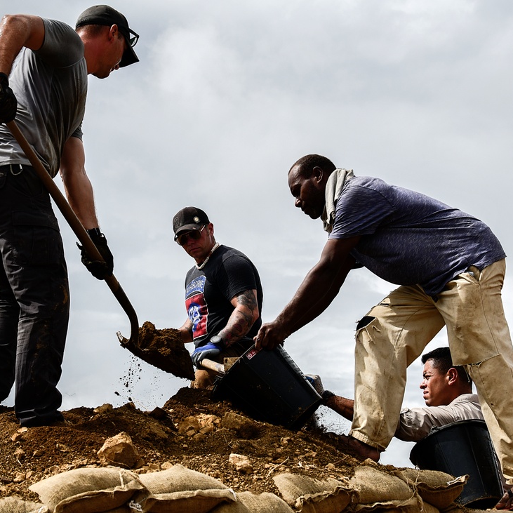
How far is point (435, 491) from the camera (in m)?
3.238
